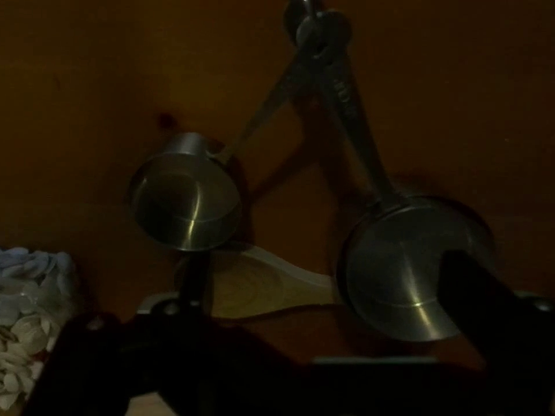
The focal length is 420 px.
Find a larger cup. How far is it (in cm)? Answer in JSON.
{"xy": [396, 271], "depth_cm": 22.1}
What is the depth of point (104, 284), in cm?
28.5
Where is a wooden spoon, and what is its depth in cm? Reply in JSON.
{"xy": [274, 286], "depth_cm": 27.8}
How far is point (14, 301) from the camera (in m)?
0.250
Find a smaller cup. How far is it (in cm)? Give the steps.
Location: (185, 203)
Opposite edges: (150, 156), (222, 244)
Apparent size = √((222 − 150)² + (244 − 156)²) = 114 px
Actual size ≈ 6.3 cm
Distance from the camera = focal length × actual size ÷ apparent size = 420 × 6.3 ÷ 114 = 23.2 cm
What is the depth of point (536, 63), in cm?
22.0
